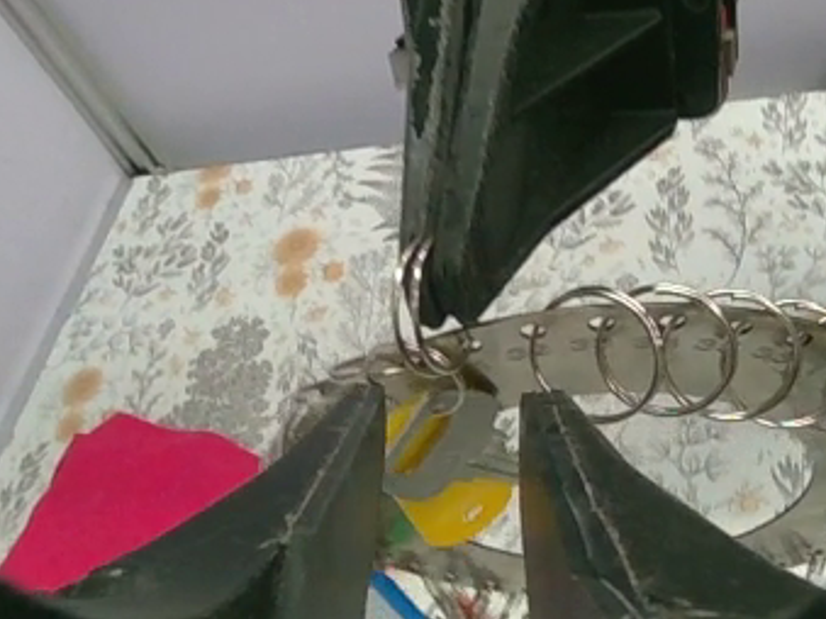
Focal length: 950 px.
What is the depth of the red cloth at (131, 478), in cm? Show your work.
Actual size: about 16.8 cm
Edge pixels: (12, 548), (208, 434)
Size in pixels = sqrt((208 - 12)^2 + (548 - 434)^2) = 227 px
Distance = focal length * actual size / size in pixels = 950 * 16.8 / 227 = 70.3 cm
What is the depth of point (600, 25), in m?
0.184
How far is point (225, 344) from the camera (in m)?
0.799
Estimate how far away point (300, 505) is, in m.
0.095
